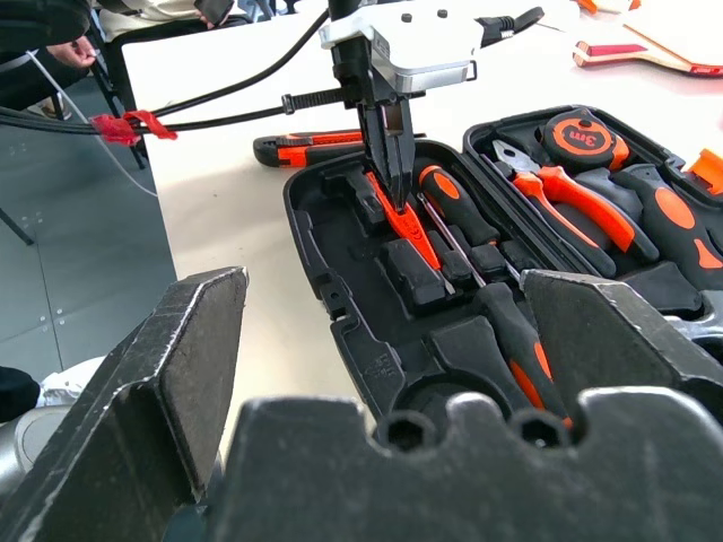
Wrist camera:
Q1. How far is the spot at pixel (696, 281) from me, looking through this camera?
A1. 0.253 metres.

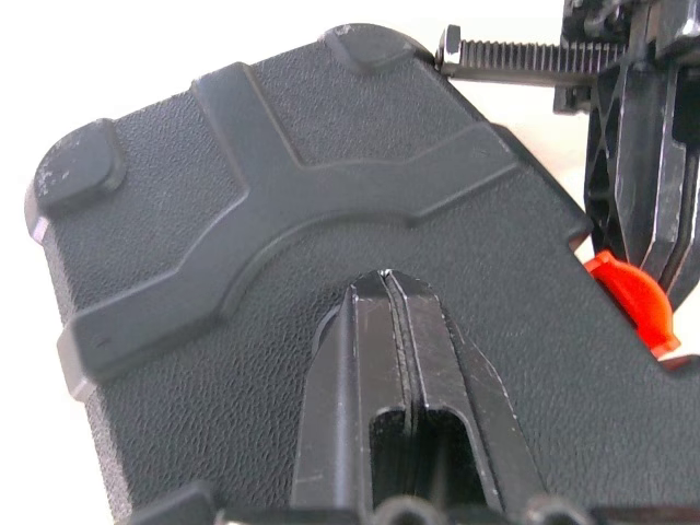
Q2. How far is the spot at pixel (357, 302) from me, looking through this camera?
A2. 0.085 metres.

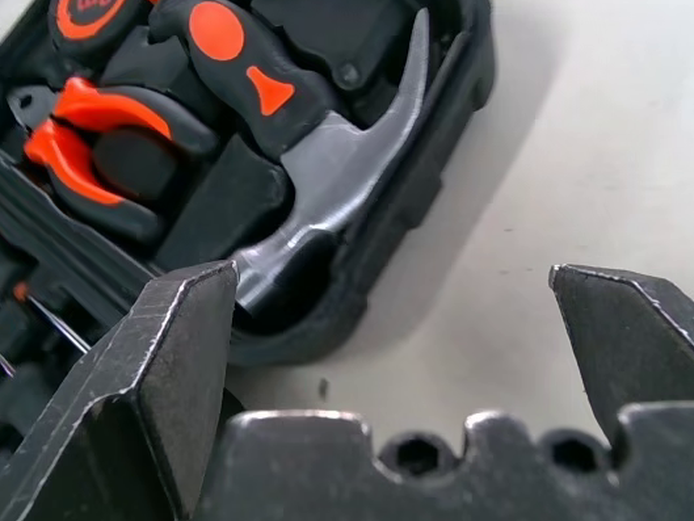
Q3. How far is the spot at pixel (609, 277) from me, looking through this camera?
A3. 0.082 metres.

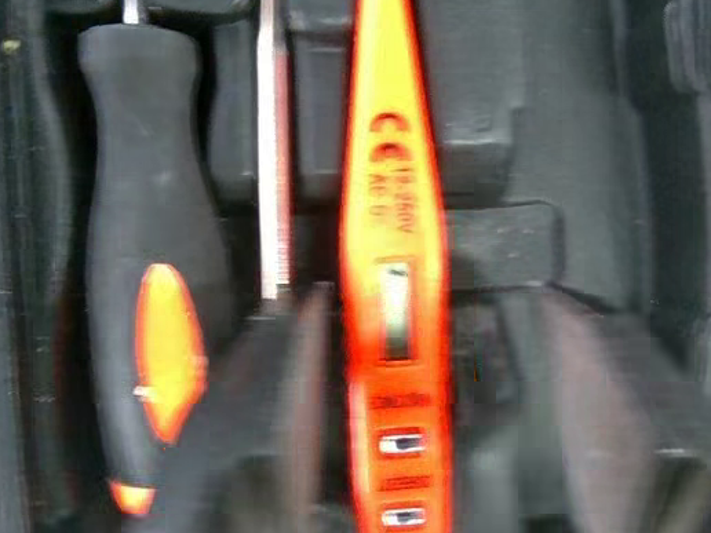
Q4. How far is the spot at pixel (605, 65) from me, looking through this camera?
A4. 0.112 metres.

